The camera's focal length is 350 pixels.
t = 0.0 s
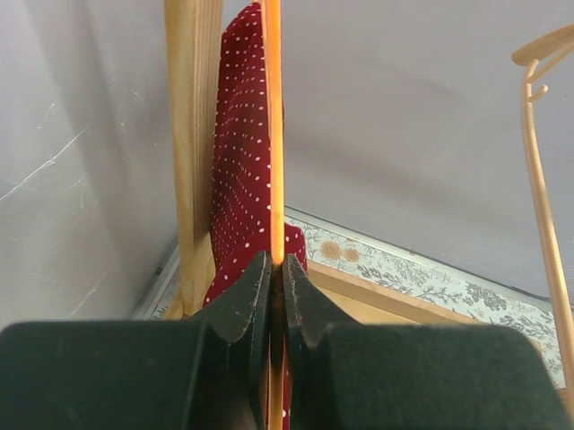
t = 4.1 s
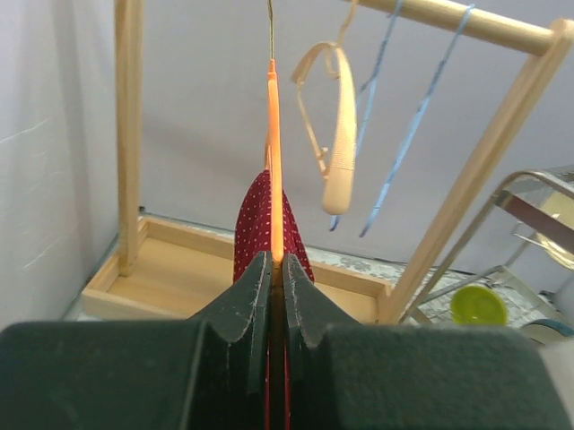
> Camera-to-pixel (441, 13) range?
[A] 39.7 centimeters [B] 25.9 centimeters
A
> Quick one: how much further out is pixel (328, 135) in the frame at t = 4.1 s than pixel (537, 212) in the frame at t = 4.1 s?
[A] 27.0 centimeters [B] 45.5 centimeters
A
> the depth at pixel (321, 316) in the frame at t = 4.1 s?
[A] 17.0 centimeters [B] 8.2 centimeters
B
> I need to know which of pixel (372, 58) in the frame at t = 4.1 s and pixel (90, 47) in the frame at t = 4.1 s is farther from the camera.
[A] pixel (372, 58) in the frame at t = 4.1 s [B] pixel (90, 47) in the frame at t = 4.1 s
A
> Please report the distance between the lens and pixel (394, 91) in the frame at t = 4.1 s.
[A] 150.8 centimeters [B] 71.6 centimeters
B
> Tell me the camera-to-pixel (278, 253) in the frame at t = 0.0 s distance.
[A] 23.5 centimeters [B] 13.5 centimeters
B
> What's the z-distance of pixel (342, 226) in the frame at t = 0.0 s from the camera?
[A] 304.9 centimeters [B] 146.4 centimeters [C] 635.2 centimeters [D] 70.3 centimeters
D
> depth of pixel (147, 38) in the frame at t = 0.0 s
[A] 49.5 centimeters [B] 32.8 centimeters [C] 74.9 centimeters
B
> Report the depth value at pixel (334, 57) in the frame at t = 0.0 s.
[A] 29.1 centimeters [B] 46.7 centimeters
B
